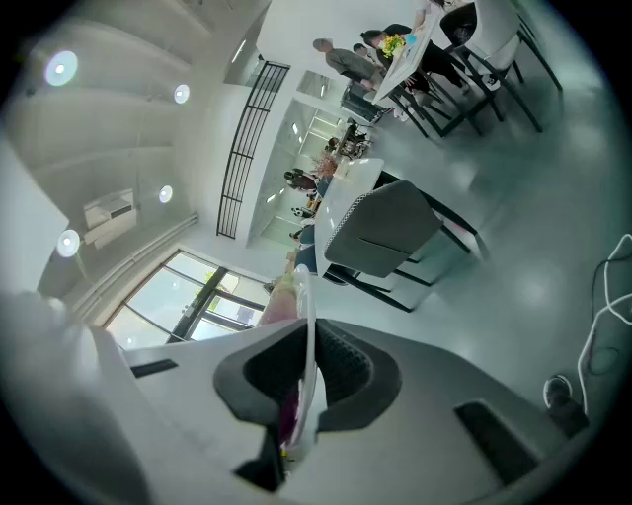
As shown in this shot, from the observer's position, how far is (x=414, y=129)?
4.834 feet

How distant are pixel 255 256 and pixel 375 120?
563.0 cm

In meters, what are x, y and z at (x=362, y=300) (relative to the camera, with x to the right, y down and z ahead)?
(0.513, 0.550, 1.519)

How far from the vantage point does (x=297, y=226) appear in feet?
25.782

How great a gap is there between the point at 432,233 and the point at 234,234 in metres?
6.035

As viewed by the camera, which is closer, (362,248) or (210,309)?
(362,248)

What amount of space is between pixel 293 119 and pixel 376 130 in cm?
290.4

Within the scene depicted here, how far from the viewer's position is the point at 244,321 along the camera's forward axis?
11.793 ft

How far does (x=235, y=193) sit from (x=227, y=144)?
1663mm

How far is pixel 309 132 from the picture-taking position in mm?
5459

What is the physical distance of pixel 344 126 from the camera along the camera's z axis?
9.764 ft

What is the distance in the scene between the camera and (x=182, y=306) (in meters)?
3.001

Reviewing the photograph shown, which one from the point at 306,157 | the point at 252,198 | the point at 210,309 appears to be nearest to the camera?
the point at 210,309

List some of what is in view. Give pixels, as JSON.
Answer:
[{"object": "plate", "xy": [308, 324]}, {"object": "eggplant", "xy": [278, 295]}]

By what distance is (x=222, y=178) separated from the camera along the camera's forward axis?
4320 millimetres

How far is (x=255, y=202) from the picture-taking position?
4.669 meters

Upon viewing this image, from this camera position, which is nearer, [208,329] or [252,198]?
[208,329]

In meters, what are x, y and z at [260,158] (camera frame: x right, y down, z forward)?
(-1.660, -2.758, 3.972)
